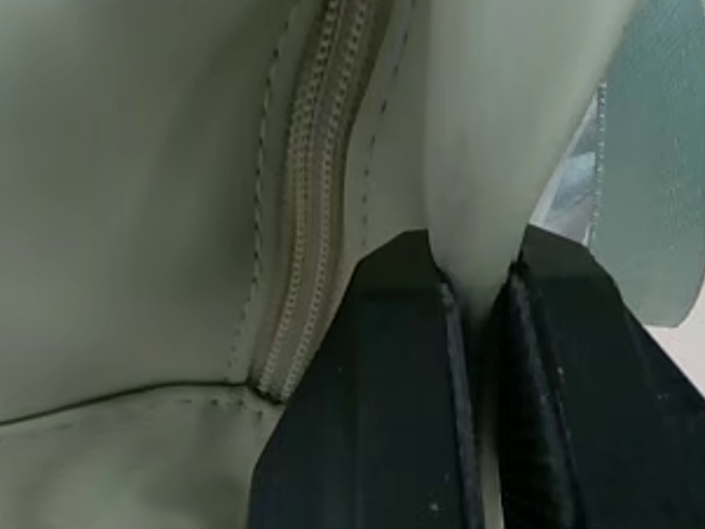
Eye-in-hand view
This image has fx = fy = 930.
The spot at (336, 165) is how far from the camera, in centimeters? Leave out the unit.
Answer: 10.5
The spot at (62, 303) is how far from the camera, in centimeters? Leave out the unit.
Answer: 11.2
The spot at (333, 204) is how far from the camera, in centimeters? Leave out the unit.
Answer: 10.7
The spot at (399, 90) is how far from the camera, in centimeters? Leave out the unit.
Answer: 9.8
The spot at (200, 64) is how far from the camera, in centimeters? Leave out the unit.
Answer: 9.8
